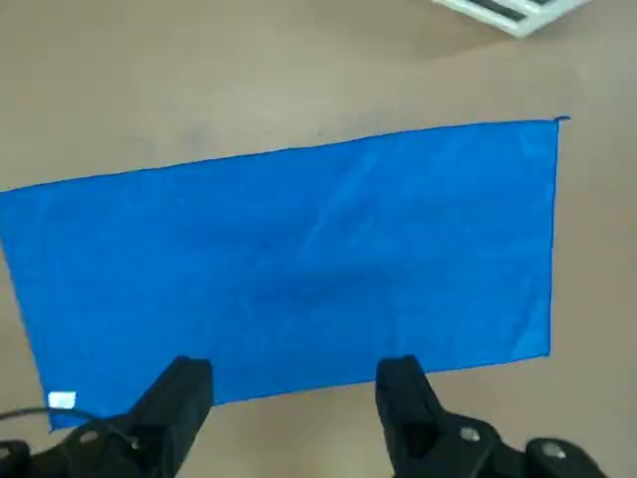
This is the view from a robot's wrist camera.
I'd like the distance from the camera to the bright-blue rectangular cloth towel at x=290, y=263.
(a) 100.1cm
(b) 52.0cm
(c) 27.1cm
b
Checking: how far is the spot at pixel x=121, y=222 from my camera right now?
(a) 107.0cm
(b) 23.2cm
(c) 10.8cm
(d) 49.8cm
d
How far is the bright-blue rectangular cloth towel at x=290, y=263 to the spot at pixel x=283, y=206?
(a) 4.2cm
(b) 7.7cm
b
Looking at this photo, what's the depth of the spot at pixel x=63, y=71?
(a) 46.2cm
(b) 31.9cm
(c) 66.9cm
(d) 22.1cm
a
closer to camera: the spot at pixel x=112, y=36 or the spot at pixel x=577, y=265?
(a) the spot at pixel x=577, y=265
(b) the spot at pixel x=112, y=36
b
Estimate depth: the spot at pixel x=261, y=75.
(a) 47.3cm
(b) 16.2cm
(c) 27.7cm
a
